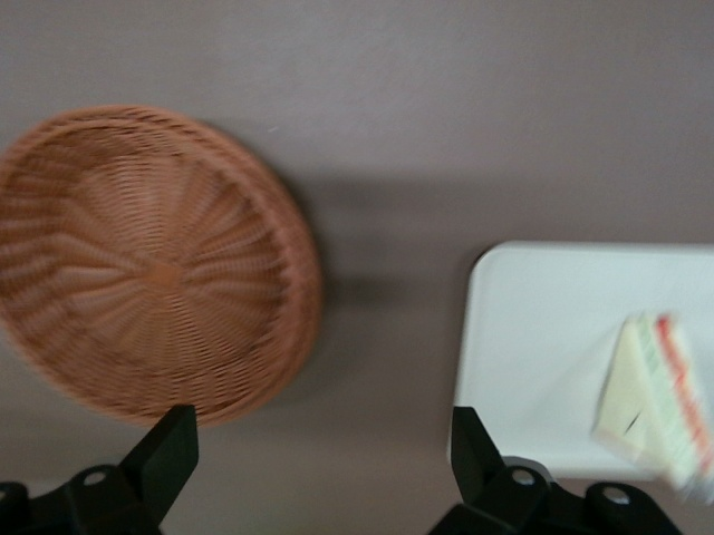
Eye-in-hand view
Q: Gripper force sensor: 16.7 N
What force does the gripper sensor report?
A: The gripper sensor reports a force of 16.7 N.
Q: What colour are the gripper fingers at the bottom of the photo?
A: Black
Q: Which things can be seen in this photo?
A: A round woven basket, a white tray, a wedge-shaped sandwich and two black gripper fingers are in view.
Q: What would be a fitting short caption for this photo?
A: Gripper above a basket and a sandwich
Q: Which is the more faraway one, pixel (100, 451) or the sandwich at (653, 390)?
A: pixel (100, 451)
